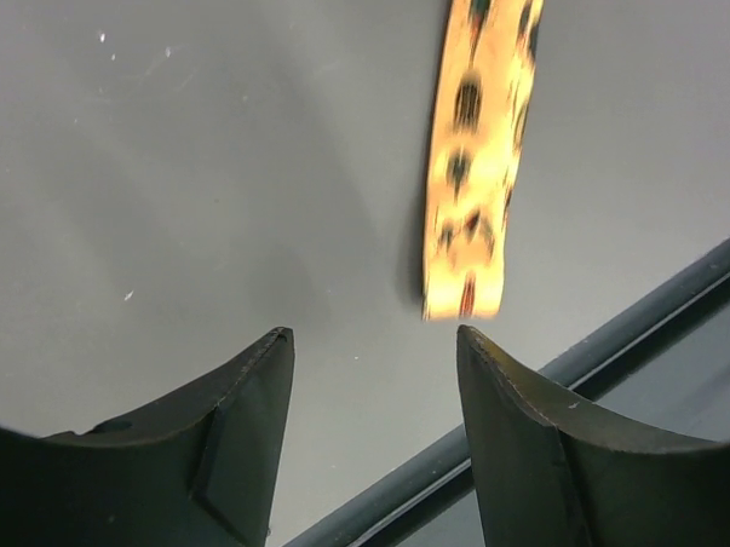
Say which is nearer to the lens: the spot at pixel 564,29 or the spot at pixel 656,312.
The spot at pixel 564,29
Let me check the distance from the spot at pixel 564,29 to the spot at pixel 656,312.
17.3 centimeters
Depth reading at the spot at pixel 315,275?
20.6 centimeters
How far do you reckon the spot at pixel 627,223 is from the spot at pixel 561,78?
8.7 centimeters
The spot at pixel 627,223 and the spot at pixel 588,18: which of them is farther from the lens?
The spot at pixel 627,223
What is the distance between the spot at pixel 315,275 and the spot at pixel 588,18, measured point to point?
17.4 centimeters
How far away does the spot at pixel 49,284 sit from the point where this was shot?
17.6 centimeters
